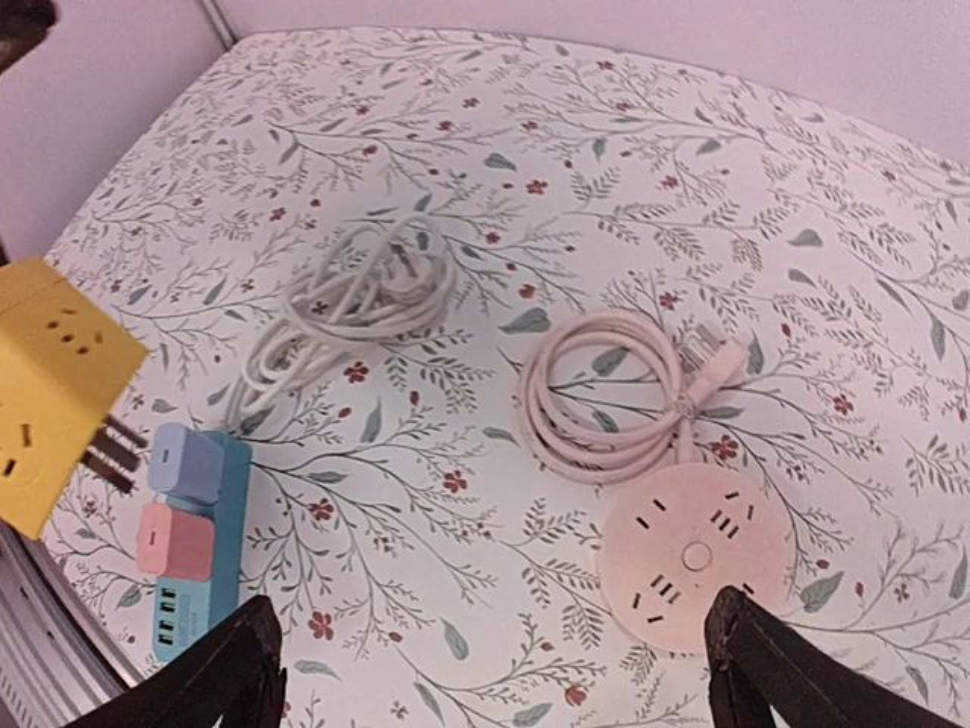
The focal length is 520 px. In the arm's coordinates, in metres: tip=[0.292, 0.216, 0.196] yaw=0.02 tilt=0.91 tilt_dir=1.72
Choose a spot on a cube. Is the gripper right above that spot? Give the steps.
Cube: at (46, 395)
Going straight down, the gripper lands at: (551, 609)
Error right in the picture ≈ -0.112 m
Error up in the picture ≈ 0.045 m
Picture right, in the arm's axes = (cos(yaw), sin(yaw)) = (cos(0.02), sin(0.02)) = (1.000, 0.020)
Picture up, in the arm's axes = (-sin(yaw), cos(yaw)) = (-0.020, 1.000)
Move = error right · picture right + error up · picture up = -0.112 · (1.000, 0.020) + 0.045 · (-0.020, 1.000) = (-0.113, 0.043) m
Target = tip + move = (0.292, 0.216) + (-0.113, 0.043) = (0.179, 0.259) m
Length of the move = √((-0.113)² + 0.043²) = 0.121 m
Lined up (within 0.02 m)? 0.121 ≥ 0.02, so no
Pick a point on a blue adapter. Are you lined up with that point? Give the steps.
Blue adapter: at (185, 458)
Going straight down, the gripper lands at: (551, 609)
Error right in the picture ≈ -0.200 m
Error up in the picture ≈ 0.077 m
Picture right, in the arm's axes = (cos(yaw), sin(yaw)) = (cos(0.02), sin(0.02)) = (1.000, 0.020)
Picture up, in the arm's axes = (-sin(yaw), cos(yaw)) = (-0.020, 1.000)
Move = error right · picture right + error up · picture up = -0.200 · (1.000, 0.020) + 0.077 · (-0.020, 1.000) = (-0.202, 0.073) m
Target = tip + move = (0.292, 0.216) + (-0.202, 0.073) = (0.090, 0.289) m
Length of the move = √((-0.202)² + 0.073²) = 0.215 m
Lined up (within 0.02 m)? 0.215 ≥ 0.02, so no
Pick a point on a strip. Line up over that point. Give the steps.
Strip: at (197, 592)
Going straight down, the gripper lands at: (551, 609)
Error right in the picture ≈ -0.212 m
Error up in the picture ≈ 0.000 m
Picture right, in the arm's axes = (cos(yaw), sin(yaw)) = (cos(0.02), sin(0.02)) = (1.000, 0.020)
Picture up, in the arm's axes = (-sin(yaw), cos(yaw)) = (-0.020, 1.000)
Move = error right · picture right + error up · picture up = -0.212 · (1.000, 0.020) + 0.000 · (-0.020, 1.000) = (-0.212, -0.004) m
Target = tip + move = (0.292, 0.216) + (-0.212, -0.004) = (0.080, 0.212) m
Length of the move = √((-0.212)² + (-0.004)²) = 0.212 m
Lined up before the move (within 0.02 m)? 0.212 ≥ 0.02, so no
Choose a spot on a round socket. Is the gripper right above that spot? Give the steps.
Round socket: at (694, 554)
Going straight down, the gripper lands at: (551, 609)
Error right in the picture ≈ 0.075 m
Error up in the picture ≈ 0.021 m
Picture right, in the arm's axes = (cos(yaw), sin(yaw)) = (cos(0.02), sin(0.02)) = (1.000, 0.020)
Picture up, in the arm's axes = (-sin(yaw), cos(yaw)) = (-0.020, 1.000)
Move = error right · picture right + error up · picture up = 0.075 · (1.000, 0.020) + 0.021 · (-0.020, 1.000) = (0.075, 0.023) m
Target = tip + move = (0.292, 0.216) + (0.075, 0.023) = (0.367, 0.239) m
Length of the move = √(0.075² + 0.023²) = 0.078 m
Lined up (within 0.02 m)? 0.078 ≥ 0.02, so no
